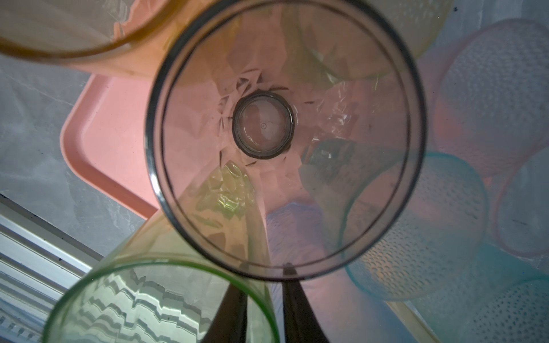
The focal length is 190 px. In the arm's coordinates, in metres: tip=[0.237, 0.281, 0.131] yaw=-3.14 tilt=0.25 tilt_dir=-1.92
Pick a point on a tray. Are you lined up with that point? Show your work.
Tray: pixel (112, 142)
Spot straight below the gripper: (260, 194)
Error right in the image ≈ -0.141 m
Error up in the image ≈ 0.050 m
Image right, in the arm's axes = (cos(yaw), sin(yaw)) = (cos(-3.14), sin(-3.14)) = (-1.000, -0.002)
Image up, in the arm's axes = (-sin(yaw), cos(yaw)) = (0.002, -1.000)
Move = error right × image right + error up × image up = -0.141 × (-1.000, -0.002) + 0.050 × (0.002, -1.000) = (0.141, -0.050) m
New position = tip + move = (0.237, 0.281) + (0.141, -0.050) = (0.378, 0.231) m
Length of the move = √(0.141² + (-0.050)²) = 0.150 m
Lined up (within 0.02 m)? 0.150 ≥ 0.02, so no
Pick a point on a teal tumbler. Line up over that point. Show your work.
Teal tumbler: pixel (430, 243)
Spot straight below the gripper: (260, 194)
Error right in the image ≈ 0.086 m
Error up in the image ≈ 0.012 m (measured in the arm's xy plane; from this camera angle, the point appears below the landing spot)
Image right, in the arm's axes = (cos(yaw), sin(yaw)) = (cos(-3.14), sin(-3.14)) = (-1.000, -0.002)
Image up, in the arm's axes = (-sin(yaw), cos(yaw)) = (0.002, -1.000)
Move = error right × image right + error up × image up = 0.086 × (-1.000, -0.002) + 0.012 × (0.002, -1.000) = (-0.086, -0.012) m
New position = tip + move = (0.237, 0.281) + (-0.086, -0.012) = (0.151, 0.269) m
Length of the move = √((-0.086)² + (-0.012)²) = 0.087 m
Lined up already (within 0.02 m)? 0.087 ≥ 0.02, so no
